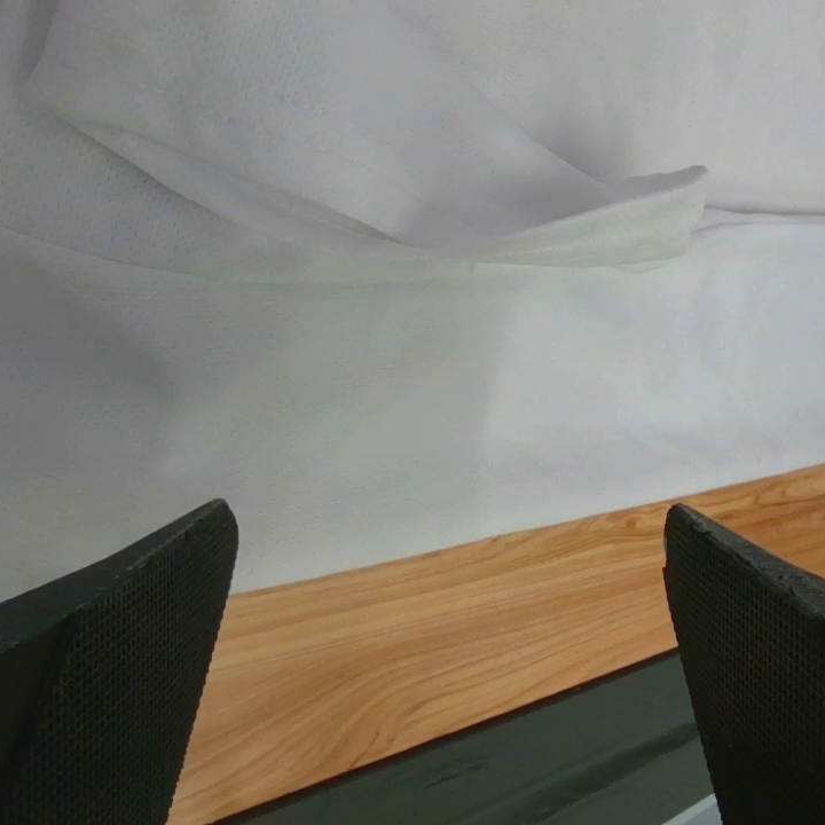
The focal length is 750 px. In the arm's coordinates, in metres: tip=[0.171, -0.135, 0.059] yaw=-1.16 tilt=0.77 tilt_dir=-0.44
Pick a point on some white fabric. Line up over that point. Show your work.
White fabric: at (581, 382)
Spot straight below the gripper: (320, 424)
Error right in the picture ≈ 0.094 m
Error up in the picture ≈ -0.008 m (as if seen from straight overhead; perspective puts the point's pixel above the landing spot)
Picture right, in the arm's axes = (cos(yaw), sin(yaw)) = (cos(-1.16), sin(-1.16)) = (0.399, -0.917)
Picture up, in the arm's axes = (-sin(yaw), cos(yaw)) = (0.917, 0.399)
Move = error right × picture right + error up × picture up = 0.094 × (0.399, -0.917) + (-0.008) × (0.917, 0.399) = (0.030, -0.089) m
Target = tip + move = (0.171, -0.135) + (0.030, -0.089) = (0.201, -0.224) m
Distance to move = √(0.030² + (-0.089)²) = 0.094 m
Lined up already (within 0.02 m)? 0.094 ≥ 0.02, so no
